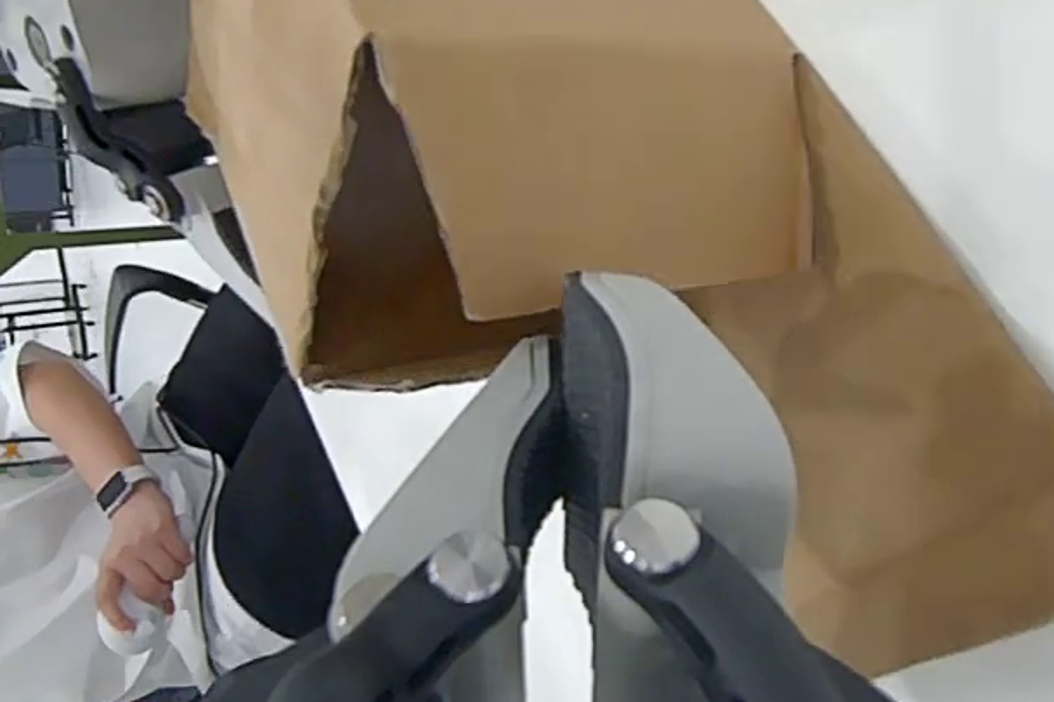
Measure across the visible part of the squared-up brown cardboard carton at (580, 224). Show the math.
Actual size ≈ 10.1 cm
Edges: (380, 384), (793, 54)
Size in pixels = √((793 - 380)² + (384 - 54)²) = 529 px
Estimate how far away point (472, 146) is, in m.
0.116
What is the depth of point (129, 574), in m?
0.775
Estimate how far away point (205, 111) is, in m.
0.176
